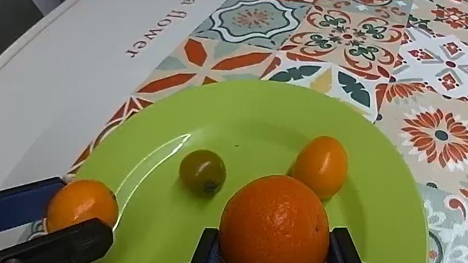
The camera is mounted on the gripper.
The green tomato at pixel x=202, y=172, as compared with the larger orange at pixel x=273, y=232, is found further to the left in the image.
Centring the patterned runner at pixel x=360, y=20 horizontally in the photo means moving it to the left.
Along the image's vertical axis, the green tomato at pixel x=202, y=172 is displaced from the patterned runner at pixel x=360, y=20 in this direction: down.
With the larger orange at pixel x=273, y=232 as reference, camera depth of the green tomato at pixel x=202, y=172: farther.
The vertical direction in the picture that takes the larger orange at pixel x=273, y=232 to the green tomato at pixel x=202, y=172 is up.
